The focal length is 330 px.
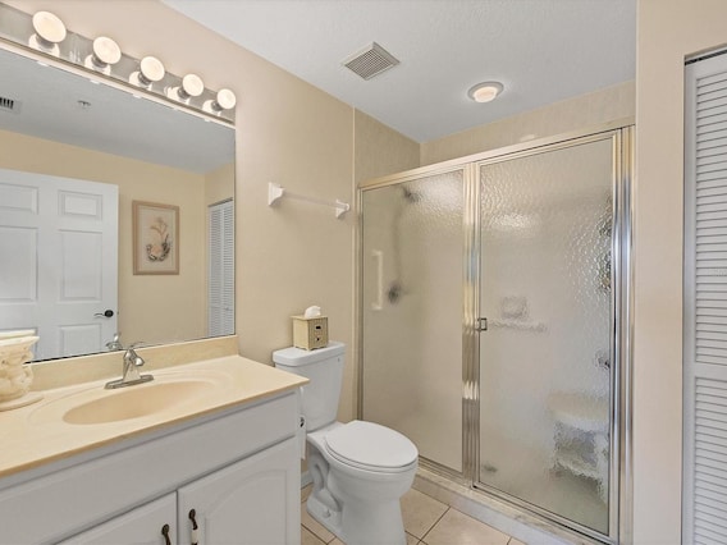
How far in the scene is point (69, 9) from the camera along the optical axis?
3.64 ft

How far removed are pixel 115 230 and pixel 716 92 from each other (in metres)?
2.11

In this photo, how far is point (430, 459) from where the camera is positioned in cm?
203

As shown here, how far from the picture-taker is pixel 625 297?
139 centimetres

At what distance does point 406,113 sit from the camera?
2.27 metres

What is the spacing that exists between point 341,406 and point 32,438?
1.61 meters

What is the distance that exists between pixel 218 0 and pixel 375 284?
5.39 feet

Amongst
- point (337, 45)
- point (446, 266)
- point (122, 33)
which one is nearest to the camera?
point (122, 33)

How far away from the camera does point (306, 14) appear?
141 cm

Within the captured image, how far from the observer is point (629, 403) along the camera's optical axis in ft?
4.56

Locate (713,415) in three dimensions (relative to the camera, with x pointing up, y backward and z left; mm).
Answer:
(-459, -1126, -1122)

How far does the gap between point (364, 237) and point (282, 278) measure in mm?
701

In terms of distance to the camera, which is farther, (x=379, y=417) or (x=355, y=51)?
(x=379, y=417)

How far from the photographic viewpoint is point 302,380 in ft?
3.84

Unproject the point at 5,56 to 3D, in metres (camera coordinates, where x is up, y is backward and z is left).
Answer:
(0.69, -1.01, 1.15)

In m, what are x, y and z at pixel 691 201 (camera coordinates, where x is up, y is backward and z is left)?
(0.23, -1.15, -1.08)

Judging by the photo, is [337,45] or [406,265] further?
[406,265]

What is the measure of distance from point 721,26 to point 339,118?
5.40 feet

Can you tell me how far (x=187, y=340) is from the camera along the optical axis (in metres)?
1.39

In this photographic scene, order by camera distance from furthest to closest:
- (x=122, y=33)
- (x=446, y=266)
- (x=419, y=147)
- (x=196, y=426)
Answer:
(x=419, y=147) > (x=446, y=266) > (x=122, y=33) > (x=196, y=426)

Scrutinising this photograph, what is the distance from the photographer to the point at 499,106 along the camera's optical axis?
2224mm

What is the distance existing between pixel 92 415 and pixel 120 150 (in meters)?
0.95

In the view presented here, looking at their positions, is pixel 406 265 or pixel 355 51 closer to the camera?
pixel 355 51
